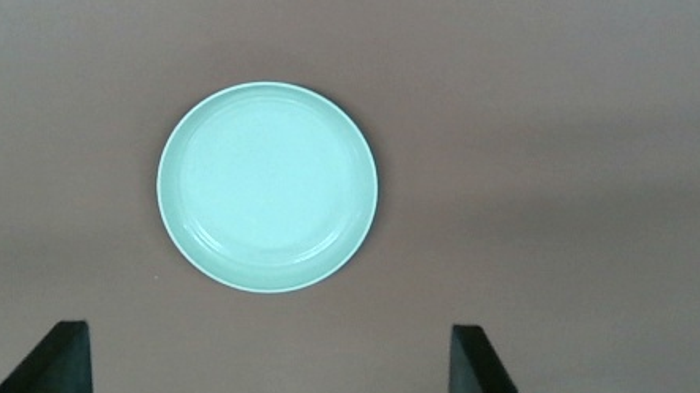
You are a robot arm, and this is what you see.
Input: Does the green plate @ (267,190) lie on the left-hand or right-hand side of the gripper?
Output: Left.
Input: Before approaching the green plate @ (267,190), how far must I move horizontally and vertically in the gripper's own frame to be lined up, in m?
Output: Left by 0.031 m; down by 0.057 m.
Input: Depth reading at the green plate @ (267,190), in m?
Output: 0.573 m.
